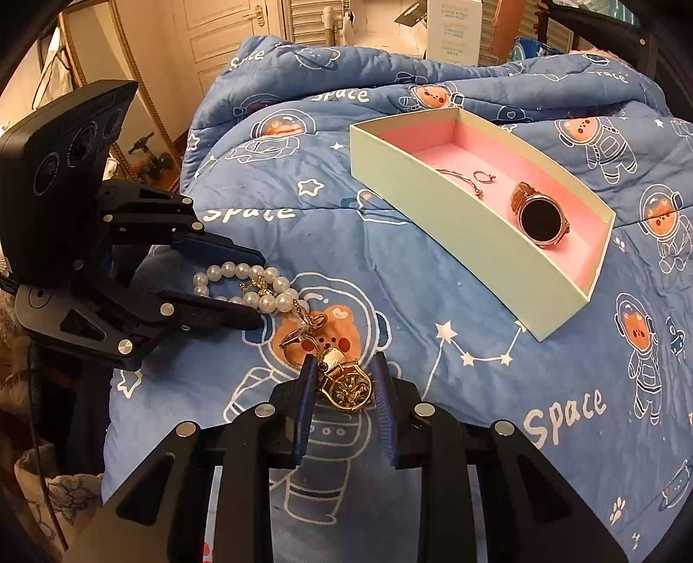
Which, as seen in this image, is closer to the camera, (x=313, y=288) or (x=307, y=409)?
(x=307, y=409)

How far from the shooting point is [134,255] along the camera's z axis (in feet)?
0.528

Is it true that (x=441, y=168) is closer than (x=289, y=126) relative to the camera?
Yes

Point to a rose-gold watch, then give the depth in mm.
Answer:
[539,216], 158 mm

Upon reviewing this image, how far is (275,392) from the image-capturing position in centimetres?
9.4

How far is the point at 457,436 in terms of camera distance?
2.55 inches

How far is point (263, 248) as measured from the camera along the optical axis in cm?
16.7

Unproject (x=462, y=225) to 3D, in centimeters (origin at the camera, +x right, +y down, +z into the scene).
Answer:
(6.9, -3.9, 14.3)

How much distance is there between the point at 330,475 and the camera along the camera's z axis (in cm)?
9.6

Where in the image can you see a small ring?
(481, 176)

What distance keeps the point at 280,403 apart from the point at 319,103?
32.0 centimetres

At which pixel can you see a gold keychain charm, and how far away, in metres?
[346,383], 0.118 metres

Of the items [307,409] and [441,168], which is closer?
[307,409]

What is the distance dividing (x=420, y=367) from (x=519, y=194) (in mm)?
159

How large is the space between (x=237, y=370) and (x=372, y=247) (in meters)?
0.109

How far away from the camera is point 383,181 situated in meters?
0.184

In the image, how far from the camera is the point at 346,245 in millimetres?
169

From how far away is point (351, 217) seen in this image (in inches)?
7.27

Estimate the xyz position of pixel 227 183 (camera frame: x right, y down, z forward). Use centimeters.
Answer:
(-10.6, -9.6, 20.5)

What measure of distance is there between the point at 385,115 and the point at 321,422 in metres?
0.331
